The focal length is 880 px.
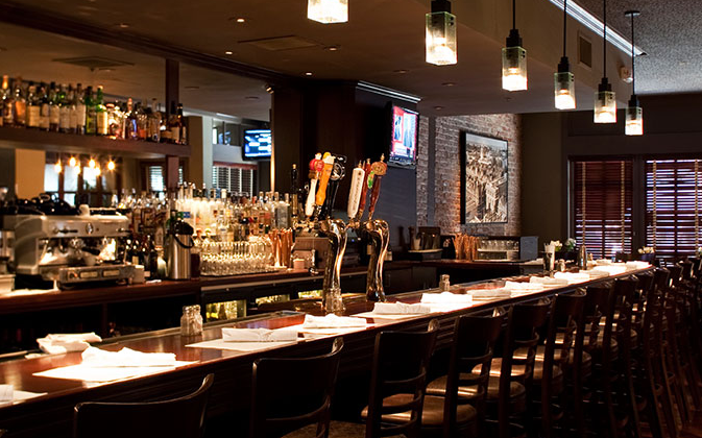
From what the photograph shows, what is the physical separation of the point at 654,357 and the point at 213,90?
15.9 ft

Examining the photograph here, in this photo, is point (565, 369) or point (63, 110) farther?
point (63, 110)

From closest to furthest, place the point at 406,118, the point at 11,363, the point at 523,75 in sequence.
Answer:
the point at 11,363, the point at 523,75, the point at 406,118

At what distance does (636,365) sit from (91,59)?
4.59 m

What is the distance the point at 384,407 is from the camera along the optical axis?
9.72 feet

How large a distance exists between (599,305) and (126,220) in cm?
325

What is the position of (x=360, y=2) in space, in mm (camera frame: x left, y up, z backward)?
(-61, 1370, -5577)

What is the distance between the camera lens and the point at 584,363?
457 cm

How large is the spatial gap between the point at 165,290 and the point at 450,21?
2887 millimetres

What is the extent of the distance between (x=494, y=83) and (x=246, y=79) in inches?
98.1

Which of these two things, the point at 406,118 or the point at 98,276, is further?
the point at 406,118

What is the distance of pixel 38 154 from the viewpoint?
649 centimetres

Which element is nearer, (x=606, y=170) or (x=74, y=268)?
(x=74, y=268)

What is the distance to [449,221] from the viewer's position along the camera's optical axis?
39.8ft

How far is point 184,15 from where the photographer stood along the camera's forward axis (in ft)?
19.0

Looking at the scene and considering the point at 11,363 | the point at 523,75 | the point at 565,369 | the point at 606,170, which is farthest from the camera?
the point at 606,170

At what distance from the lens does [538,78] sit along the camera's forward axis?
8663 millimetres

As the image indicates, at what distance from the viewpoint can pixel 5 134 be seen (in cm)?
552

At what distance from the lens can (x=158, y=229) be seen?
21.7 feet

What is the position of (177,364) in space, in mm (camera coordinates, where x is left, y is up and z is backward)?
(511, -430, -2602)

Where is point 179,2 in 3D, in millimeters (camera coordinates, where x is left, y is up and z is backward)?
(1051, 1332, -5465)

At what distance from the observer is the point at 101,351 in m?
2.73

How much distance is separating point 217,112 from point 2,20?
190 inches
